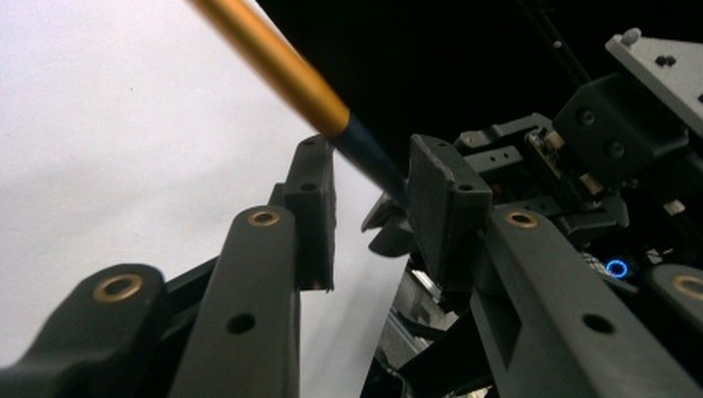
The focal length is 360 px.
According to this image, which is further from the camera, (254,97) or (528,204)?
(254,97)

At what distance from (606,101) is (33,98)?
11.28 inches

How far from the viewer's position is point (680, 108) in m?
0.143

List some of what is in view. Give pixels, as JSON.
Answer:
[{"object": "pen", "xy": [274, 63]}]

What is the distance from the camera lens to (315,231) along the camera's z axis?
87 millimetres

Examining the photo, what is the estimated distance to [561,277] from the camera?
6.3cm

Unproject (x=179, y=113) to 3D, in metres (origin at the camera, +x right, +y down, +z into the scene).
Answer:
(-0.128, -0.064, 0.267)

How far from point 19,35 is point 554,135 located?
30.3 centimetres

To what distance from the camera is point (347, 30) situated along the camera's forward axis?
1.889ft

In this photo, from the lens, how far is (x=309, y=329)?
24.2cm

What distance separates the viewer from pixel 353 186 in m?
0.406

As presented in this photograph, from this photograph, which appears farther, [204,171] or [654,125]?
[204,171]

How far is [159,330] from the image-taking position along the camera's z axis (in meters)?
0.060

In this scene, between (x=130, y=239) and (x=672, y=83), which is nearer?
(x=672, y=83)

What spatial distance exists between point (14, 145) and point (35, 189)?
2.6 cm

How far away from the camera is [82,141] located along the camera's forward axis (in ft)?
0.650

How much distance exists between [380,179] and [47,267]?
14.8 cm

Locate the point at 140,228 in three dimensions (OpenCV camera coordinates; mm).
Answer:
(-115, 16, 195)
